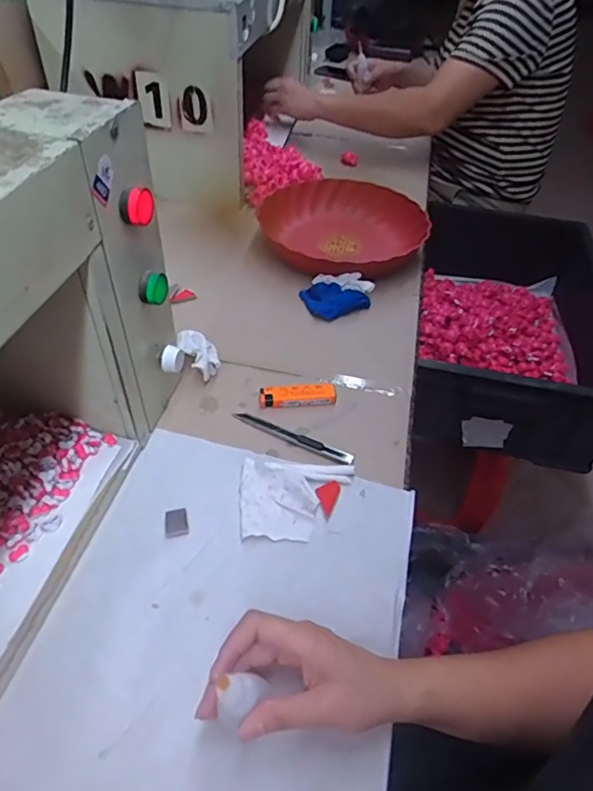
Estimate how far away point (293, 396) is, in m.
0.556
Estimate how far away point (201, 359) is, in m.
0.562
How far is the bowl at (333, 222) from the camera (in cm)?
77.6
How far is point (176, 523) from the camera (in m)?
0.455
